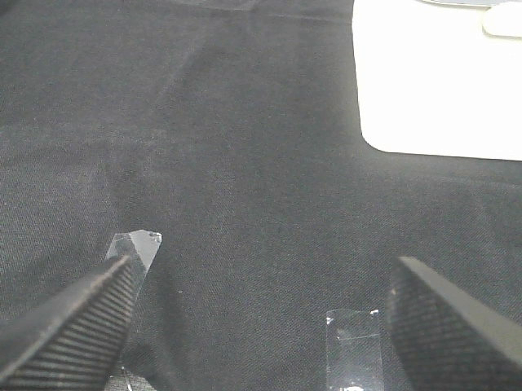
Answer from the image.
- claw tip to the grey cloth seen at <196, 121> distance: 17 in
